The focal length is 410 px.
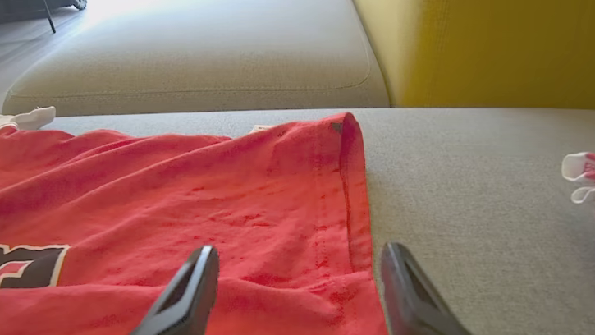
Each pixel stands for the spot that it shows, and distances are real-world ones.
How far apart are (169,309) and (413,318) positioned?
0.164ft

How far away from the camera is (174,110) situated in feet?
1.799

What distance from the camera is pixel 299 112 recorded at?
387 mm

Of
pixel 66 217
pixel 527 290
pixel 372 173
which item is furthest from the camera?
pixel 372 173

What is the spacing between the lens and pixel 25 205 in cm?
22.4

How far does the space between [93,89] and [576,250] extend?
566 millimetres

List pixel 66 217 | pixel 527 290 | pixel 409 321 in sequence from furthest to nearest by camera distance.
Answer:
pixel 66 217 → pixel 527 290 → pixel 409 321

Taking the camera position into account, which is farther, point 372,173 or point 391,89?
point 391,89

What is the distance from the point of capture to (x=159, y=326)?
2.98 inches

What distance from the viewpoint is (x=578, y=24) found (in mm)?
460

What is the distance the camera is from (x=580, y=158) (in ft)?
0.675

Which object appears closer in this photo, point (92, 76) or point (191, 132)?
point (191, 132)

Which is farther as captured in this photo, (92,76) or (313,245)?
(92,76)

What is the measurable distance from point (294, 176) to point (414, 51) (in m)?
0.357

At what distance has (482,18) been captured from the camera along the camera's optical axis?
0.479 meters

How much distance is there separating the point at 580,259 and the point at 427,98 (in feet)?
1.203

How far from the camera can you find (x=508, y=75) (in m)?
0.498

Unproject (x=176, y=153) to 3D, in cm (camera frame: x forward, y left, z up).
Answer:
(27.0, 8.0, 0.9)

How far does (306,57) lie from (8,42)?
2.203 meters

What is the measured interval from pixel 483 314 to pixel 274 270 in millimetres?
94

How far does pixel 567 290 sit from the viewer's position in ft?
0.595

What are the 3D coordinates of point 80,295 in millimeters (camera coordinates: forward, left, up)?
(162, 90, -53)

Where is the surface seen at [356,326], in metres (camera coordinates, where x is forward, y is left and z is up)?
(0.151, -0.023, -0.062)
